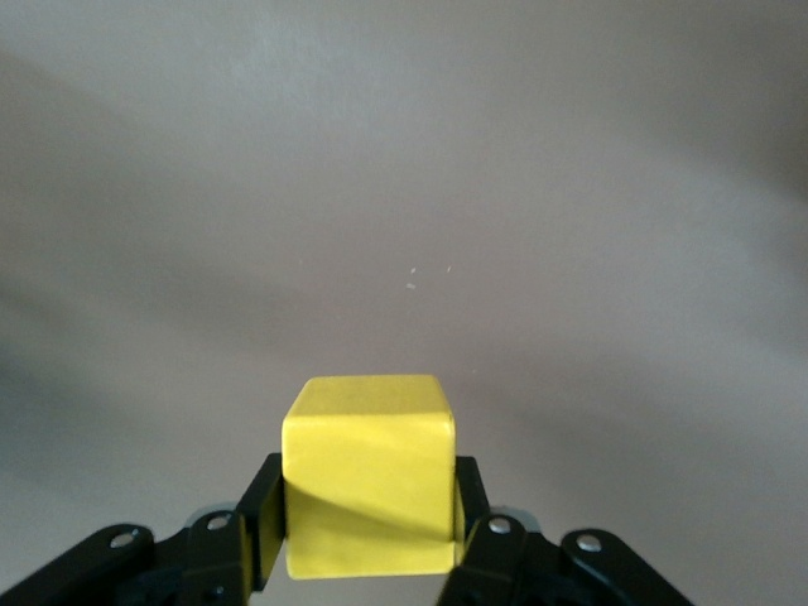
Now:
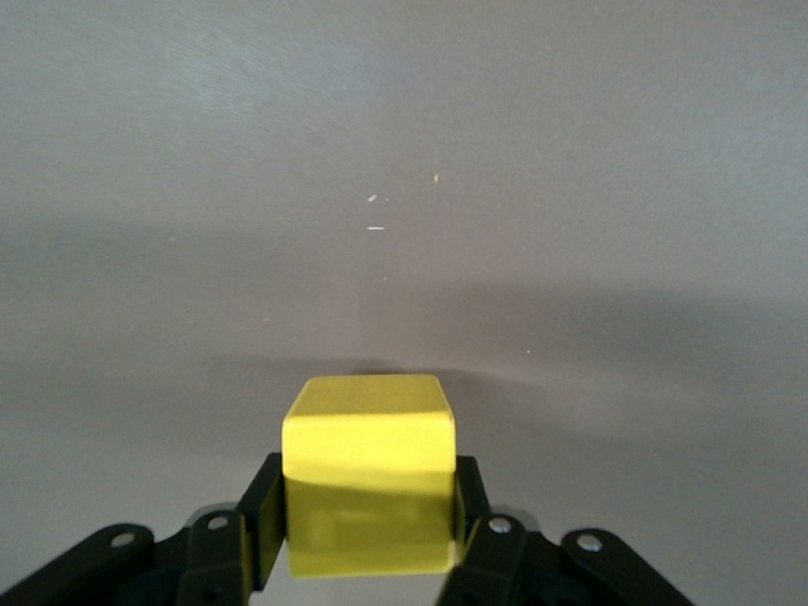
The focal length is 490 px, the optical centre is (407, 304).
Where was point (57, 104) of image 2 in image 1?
[261, 173]
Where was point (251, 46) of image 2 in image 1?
[373, 173]
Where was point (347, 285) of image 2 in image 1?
[389, 307]
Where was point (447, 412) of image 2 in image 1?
moved
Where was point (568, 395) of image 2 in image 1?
[492, 396]
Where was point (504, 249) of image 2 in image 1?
[476, 310]
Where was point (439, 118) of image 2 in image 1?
[460, 235]
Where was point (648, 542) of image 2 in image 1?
[517, 490]
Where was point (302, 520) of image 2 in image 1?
moved
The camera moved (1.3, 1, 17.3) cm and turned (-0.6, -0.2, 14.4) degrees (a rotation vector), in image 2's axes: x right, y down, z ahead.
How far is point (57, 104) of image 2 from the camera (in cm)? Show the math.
Match in image 1: (261, 173)
Lens distortion: small
With the camera's turn undone = (261, 173) rotated by (0.6, 0.2, -14.4) degrees = (234, 208)
Parallax in x = 234 − 57 = 177 px
Pixels from centre = 234 − 407 = -173 px
Depth = (focal length × move right − pixels from centre × move ahead) / parallax = (490 × 1.3 − (-173) × 17.3) / 177 = (637 − (-2992.9)) / 177 = 3629.9 / 177 = 20.5 cm
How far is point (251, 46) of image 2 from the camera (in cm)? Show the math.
Match in image 1: (373, 173)
Lens distortion: small
With the camera's turn undone = (373, 173) rotated by (0.6, 0.2, -14.4) degrees = (342, 180)
Parallax in y = 180 − 46 = 134 px
Pixels from centre = 180 − 304 = -124 px
Depth = (focal length × move down − pixels from centre × move ahead) / parallax = (490 × 1 − (-124) × 17.3) / 134 = (490 − (-2145.2)) / 134 = 2635.2 / 134 = 19.7 cm
